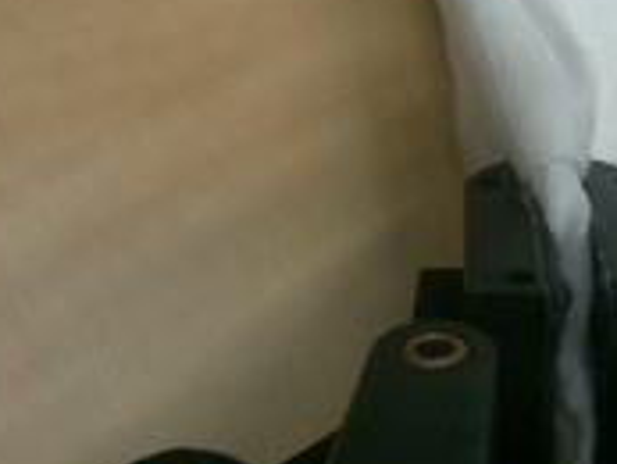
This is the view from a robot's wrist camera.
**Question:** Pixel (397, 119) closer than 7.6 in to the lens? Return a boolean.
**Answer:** true

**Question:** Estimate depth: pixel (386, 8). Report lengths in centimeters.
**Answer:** 13.1

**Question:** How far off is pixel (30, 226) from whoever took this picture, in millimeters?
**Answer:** 116

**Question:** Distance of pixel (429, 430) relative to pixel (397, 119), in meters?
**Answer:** 0.068

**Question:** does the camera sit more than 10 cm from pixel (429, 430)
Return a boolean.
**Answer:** false

